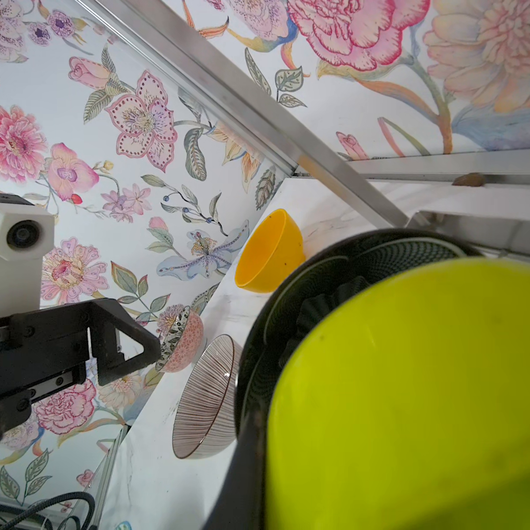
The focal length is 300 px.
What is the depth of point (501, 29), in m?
0.18
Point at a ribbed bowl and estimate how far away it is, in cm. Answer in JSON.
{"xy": [208, 399], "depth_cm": 35.1}
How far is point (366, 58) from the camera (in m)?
0.27
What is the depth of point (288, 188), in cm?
60.7
